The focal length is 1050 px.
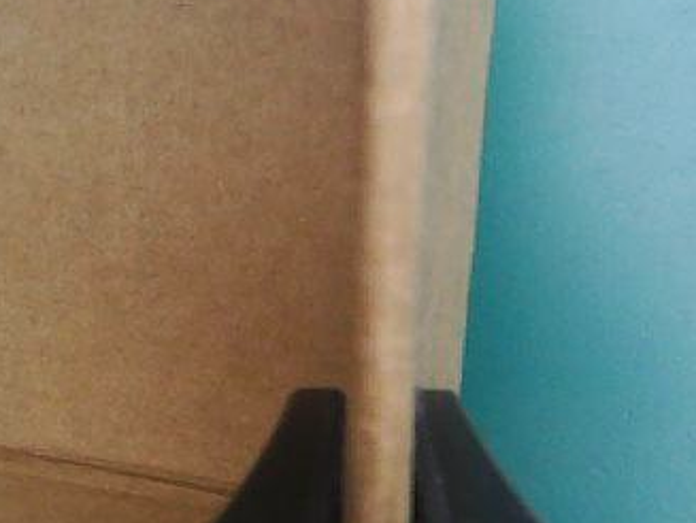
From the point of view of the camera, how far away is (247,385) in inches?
7.26

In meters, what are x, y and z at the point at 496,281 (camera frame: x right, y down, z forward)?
(0.040, 0.005, 0.280)

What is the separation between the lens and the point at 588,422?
276mm

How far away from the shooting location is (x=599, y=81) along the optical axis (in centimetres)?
27.5

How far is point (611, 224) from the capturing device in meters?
0.274

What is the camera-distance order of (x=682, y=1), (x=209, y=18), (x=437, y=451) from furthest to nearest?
1. (x=682, y=1)
2. (x=209, y=18)
3. (x=437, y=451)

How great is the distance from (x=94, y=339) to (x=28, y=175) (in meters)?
0.031

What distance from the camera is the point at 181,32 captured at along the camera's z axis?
0.171 meters

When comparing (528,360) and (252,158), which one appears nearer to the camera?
(252,158)

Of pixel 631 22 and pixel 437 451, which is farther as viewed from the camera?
pixel 631 22

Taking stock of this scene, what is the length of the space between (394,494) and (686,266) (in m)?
0.190

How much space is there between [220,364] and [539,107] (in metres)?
0.133

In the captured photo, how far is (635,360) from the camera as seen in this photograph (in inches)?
10.78

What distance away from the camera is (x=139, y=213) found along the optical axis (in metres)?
0.179

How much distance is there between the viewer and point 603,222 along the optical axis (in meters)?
0.275

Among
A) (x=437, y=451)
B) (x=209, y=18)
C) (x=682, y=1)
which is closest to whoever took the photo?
(x=437, y=451)

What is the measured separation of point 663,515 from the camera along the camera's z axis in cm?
27.3

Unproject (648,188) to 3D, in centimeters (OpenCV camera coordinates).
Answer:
(7.8, -1.9, 27.3)

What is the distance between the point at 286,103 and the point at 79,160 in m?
0.037

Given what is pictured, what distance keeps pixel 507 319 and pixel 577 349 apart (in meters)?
0.020

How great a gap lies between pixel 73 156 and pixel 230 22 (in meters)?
0.036

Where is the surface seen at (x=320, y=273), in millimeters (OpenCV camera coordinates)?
(-5, 2, 176)

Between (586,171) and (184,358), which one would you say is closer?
(184,358)
